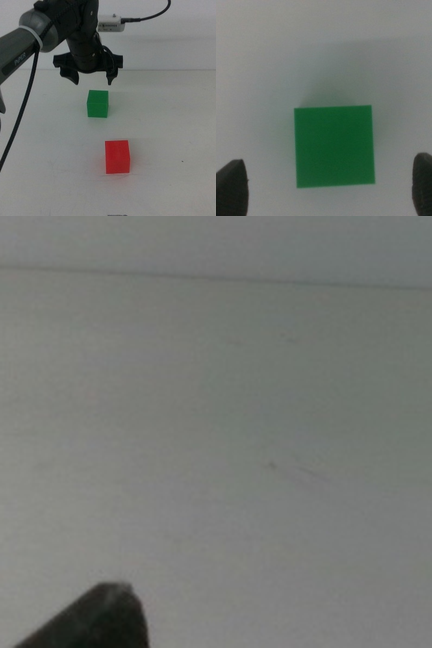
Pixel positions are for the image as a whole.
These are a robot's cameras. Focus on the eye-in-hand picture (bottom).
**Question:** what's the real distance the point at (428, 458) to the point at (51, 470)
Options: 17 centimetres | 9 centimetres
**Answer:** 17 centimetres

**Question:** How far away does the point at (411, 268) sit from the point where this was shot?
Options: 63 centimetres | 136 centimetres | 199 centimetres | 92 centimetres
**Answer:** 63 centimetres

**Question:** Tell me the distance from the viewpoint to the point at (51, 470).
Options: 92 centimetres | 22 centimetres | 46 centimetres | 187 centimetres
**Answer:** 46 centimetres

**Question:** For this image, determine the depth of the point at (3, 245).
Options: 66 centimetres | 120 centimetres | 36 centimetres | 219 centimetres
**Answer:** 66 centimetres

**Question:** Compute the depth of the point at (296, 458) in camera coordinates.
Options: 20 centimetres | 46 centimetres | 70 centimetres | 30 centimetres
**Answer:** 46 centimetres

**Question:** The point at (274, 414) — depth?
Options: 89 centimetres | 50 centimetres
**Answer:** 50 centimetres

